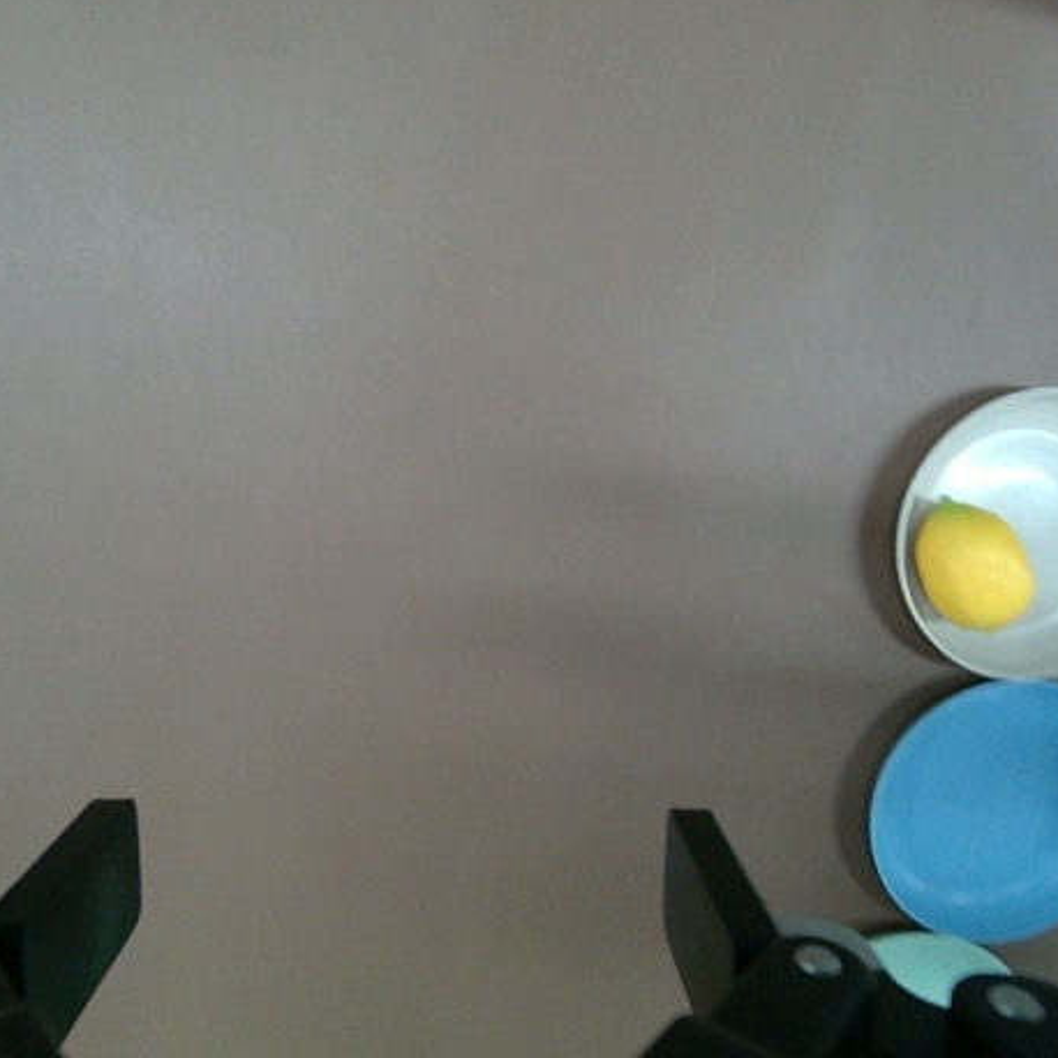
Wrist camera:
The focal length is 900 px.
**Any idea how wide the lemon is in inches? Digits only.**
3.0

